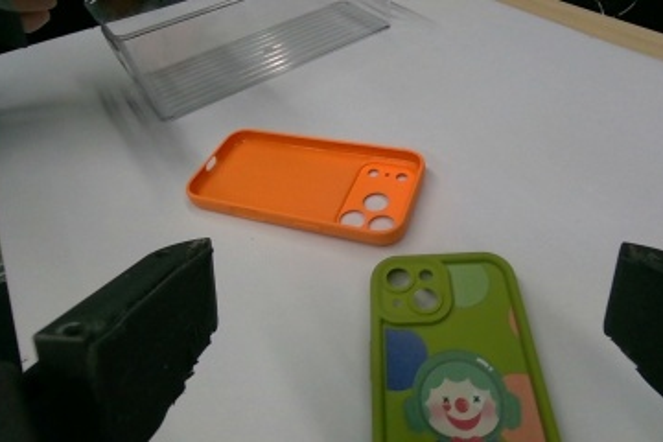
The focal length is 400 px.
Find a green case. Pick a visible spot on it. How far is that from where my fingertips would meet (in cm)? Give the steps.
Where the fingertips would meet: at (401, 244), depth ≈ 11.2 cm
Green case: at (453, 354), depth ≈ 18.4 cm
Ahead = object depth − fingertip depth = 18.4 − 11.2 = 7.2 cm
Right of the fingertips ≈ 3.0 cm
Down from the fingertips ≈ 5.5 cm
Distance = √(ahead² + right² + down²) = √(7.2² + 3.0² + 5.5²) = 9.5 cm
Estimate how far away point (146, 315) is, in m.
0.06
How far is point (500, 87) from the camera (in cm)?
33.7
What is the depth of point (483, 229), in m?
0.24
